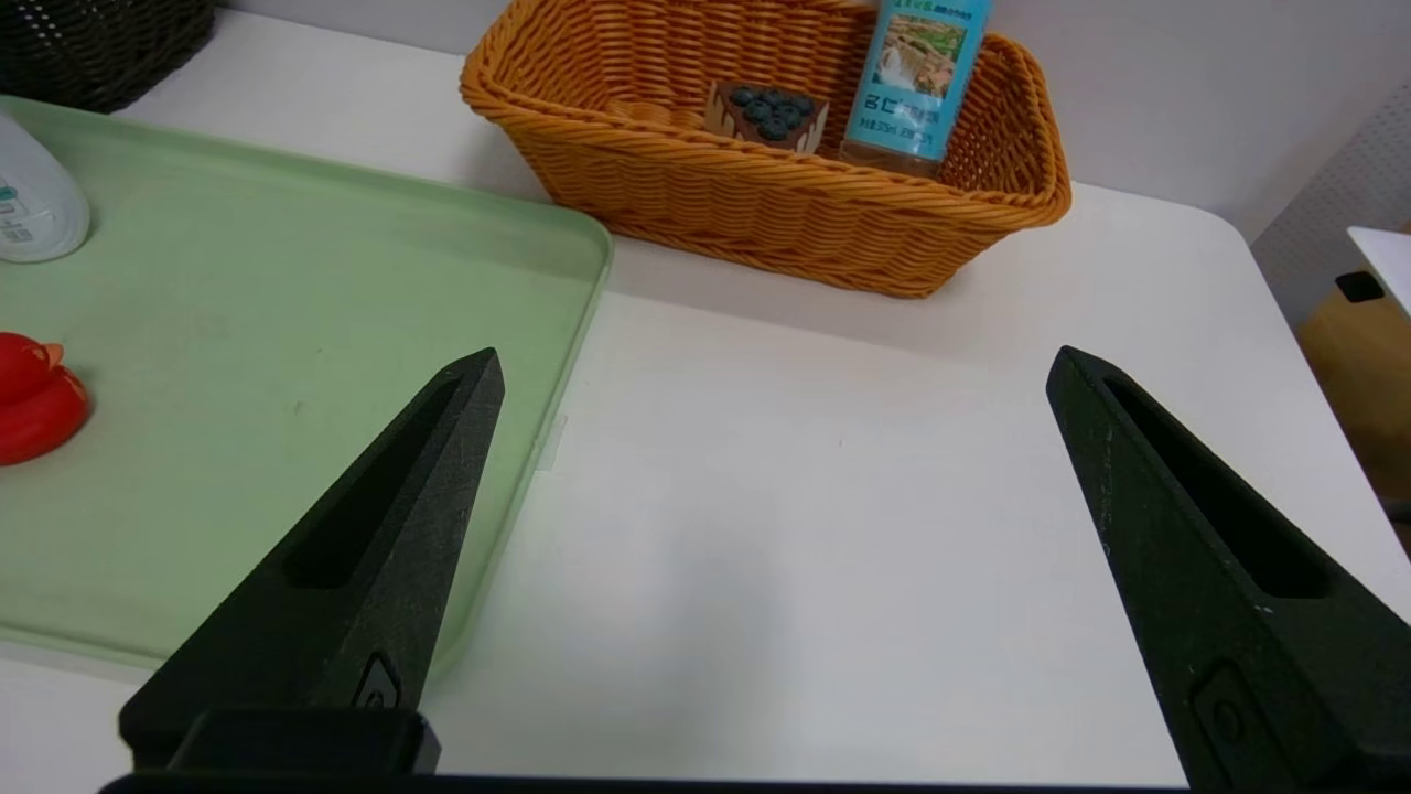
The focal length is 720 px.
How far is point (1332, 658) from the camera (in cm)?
6.8
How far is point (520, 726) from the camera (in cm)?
23.6
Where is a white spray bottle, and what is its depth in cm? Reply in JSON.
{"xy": [33, 203], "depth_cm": 32.0}
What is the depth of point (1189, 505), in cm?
8.8
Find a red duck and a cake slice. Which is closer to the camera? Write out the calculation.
Red duck: pixel (33, 398), depth: about 26.4 cm
Cake slice: pixel (767, 115), depth: about 38.9 cm
Depths: 26.4 < 38.9
Closer to the camera: red duck
